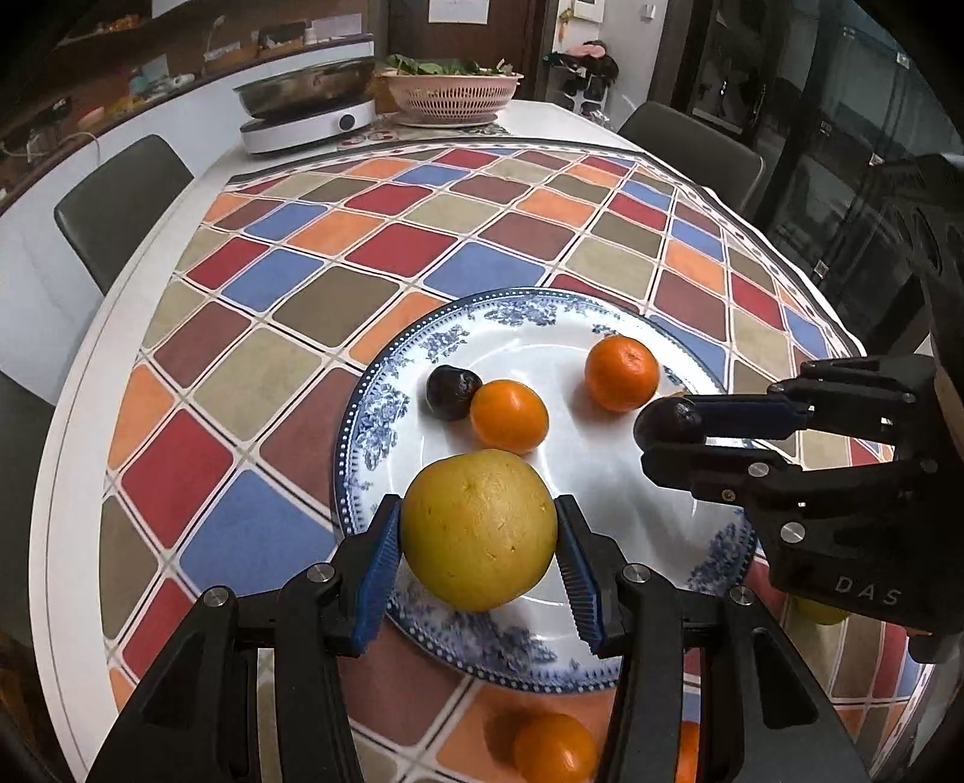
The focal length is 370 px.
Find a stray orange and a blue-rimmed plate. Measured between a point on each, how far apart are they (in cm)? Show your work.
Stray orange: at (507, 414), depth ≈ 15.3 cm
Blue-rimmed plate: at (530, 335), depth ≈ 21.2 cm
Gap in the image plane ≈ 4.9 cm
Depth gap = 21.2 - 15.3 = 5.9 cm
Straight-line distance = sqrt(gap in the image plane^2 + depth gap^2) = sqrt(4.9^2 + 5.9^2) = 7.7 cm
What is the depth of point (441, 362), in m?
0.19
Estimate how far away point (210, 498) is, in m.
0.15
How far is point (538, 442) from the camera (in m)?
0.16
